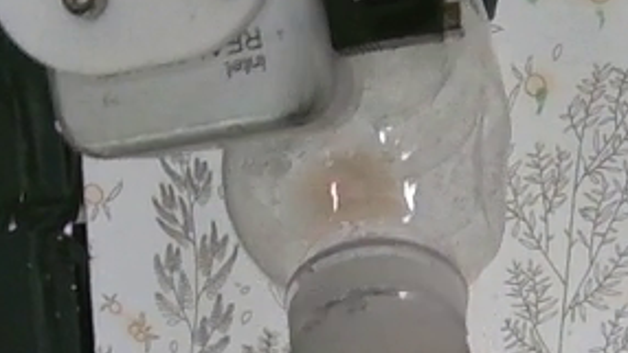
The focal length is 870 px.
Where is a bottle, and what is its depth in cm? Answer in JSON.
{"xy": [367, 213], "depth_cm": 15.0}
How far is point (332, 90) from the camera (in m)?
0.120
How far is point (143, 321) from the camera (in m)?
0.378
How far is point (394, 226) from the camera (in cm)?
14.8
